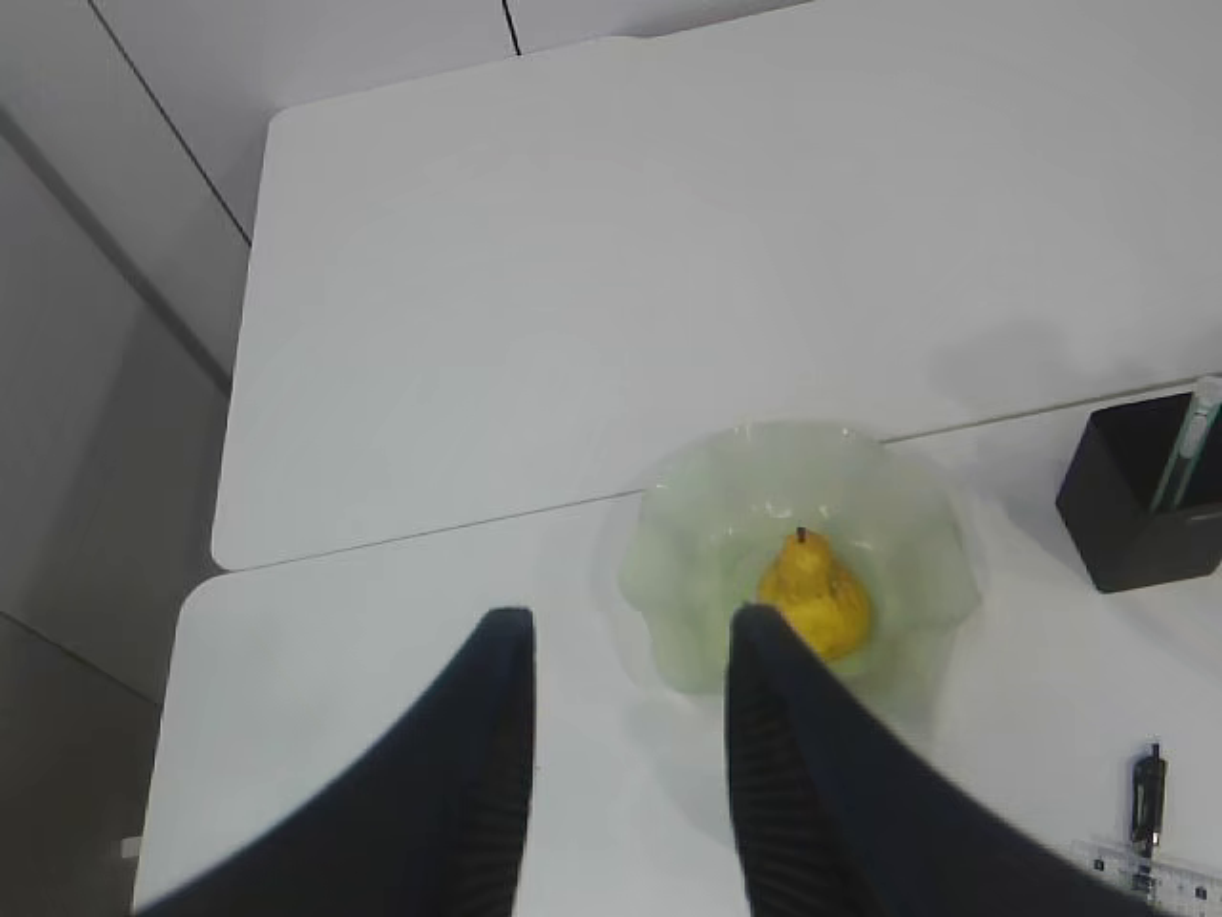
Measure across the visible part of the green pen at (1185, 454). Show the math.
Real span ≈ 8.3 cm
Edges: (1165, 511), (1214, 377)
Span in the image = √((1214 − 1165)² + (511 − 377)²) = 143 px
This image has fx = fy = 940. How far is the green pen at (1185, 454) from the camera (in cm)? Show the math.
Distance from the camera = focal length × real span ÷ span in the image = 940 × 8.3 ÷ 143 = 54.6 cm
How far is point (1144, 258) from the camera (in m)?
0.757
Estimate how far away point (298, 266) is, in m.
0.931
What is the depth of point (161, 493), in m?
1.339
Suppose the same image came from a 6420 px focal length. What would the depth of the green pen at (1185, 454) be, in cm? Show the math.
Distance from the camera = focal length × real span ÷ span in the image = 6420 × 8.3 ÷ 143 = 372.6 cm
